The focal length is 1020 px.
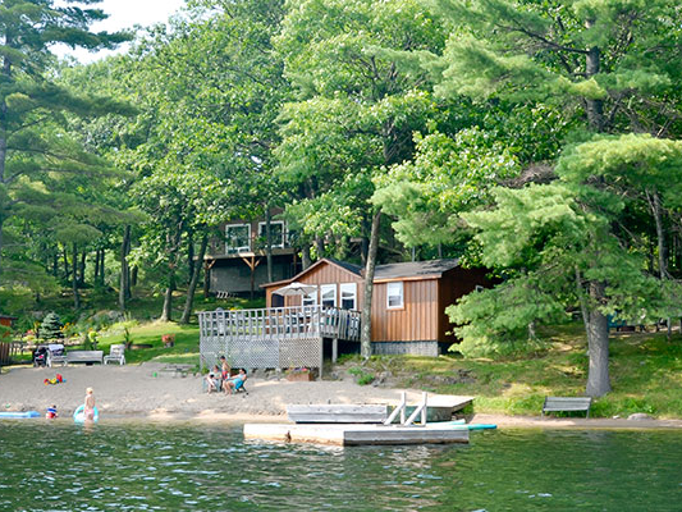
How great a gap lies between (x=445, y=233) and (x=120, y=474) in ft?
54.0

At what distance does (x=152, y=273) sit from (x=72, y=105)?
27105mm

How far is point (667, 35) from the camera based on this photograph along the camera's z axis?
31.3 m

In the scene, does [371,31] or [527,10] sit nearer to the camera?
[527,10]

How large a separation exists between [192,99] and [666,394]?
2562 centimetres

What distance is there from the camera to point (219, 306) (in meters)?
56.3

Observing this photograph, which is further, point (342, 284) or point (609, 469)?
point (342, 284)

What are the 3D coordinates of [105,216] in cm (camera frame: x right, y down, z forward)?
(-934, -155, 3987)

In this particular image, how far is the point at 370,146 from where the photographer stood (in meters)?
38.6

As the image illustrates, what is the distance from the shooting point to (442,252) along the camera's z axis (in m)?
48.4

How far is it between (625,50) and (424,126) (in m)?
7.98

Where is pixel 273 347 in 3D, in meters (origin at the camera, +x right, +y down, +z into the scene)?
(-2.48, 3.33, 37.10)

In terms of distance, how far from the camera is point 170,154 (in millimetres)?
44279

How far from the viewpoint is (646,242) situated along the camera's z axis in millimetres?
37597

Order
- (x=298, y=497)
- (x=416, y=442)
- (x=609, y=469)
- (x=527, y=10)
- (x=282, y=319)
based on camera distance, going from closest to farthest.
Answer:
(x=298, y=497) < (x=609, y=469) < (x=416, y=442) < (x=527, y=10) < (x=282, y=319)

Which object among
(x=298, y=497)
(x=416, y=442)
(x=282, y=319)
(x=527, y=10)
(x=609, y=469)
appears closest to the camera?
(x=298, y=497)

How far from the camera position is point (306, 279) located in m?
41.3

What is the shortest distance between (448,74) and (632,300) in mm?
8319

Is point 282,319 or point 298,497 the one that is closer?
point 298,497

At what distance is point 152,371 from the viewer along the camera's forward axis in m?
38.4

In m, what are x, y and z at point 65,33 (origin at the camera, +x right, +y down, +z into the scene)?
(-11.01, -8.91, 40.11)

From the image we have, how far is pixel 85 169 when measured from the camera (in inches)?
1586

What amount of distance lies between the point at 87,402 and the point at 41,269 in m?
12.2
